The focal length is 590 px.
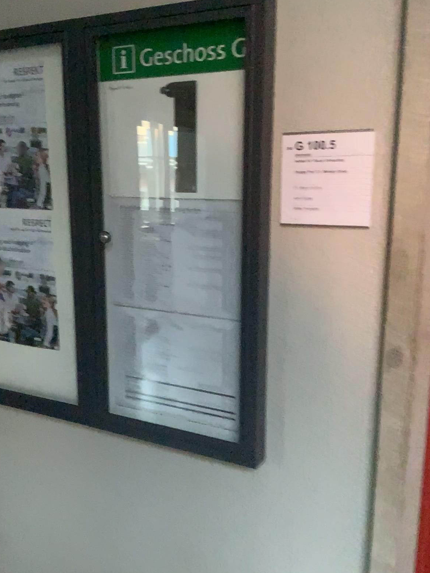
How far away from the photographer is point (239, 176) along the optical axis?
4.62ft

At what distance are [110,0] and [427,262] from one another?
1.04 meters

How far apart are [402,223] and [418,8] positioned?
43cm

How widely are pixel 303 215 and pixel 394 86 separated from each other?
34 centimetres

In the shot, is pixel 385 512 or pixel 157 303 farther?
pixel 157 303

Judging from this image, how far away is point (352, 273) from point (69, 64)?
0.95 m

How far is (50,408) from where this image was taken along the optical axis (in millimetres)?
1812

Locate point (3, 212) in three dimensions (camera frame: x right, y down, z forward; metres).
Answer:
(-0.66, -0.23, 1.83)

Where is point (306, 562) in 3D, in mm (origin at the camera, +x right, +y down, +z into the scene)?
(236, 717, 1531)

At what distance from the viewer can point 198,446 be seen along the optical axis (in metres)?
1.56

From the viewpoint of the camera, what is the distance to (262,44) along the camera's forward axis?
4.27 ft

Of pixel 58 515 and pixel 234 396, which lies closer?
pixel 234 396

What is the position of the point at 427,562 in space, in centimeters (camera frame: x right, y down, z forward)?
(52, 67, 144)

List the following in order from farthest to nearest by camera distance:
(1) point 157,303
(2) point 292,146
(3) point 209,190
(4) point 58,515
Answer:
(4) point 58,515 > (1) point 157,303 > (3) point 209,190 > (2) point 292,146

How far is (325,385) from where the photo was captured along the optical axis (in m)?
1.42

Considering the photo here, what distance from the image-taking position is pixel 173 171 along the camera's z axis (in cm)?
152

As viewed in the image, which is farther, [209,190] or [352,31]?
[209,190]

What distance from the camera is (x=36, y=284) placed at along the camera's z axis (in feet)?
5.95

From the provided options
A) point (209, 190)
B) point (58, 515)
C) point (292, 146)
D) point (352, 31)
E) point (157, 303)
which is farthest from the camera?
point (58, 515)

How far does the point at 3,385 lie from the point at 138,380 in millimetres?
568

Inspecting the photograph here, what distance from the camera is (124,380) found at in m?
1.69

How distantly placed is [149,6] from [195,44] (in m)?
0.17

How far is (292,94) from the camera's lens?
52.6 inches
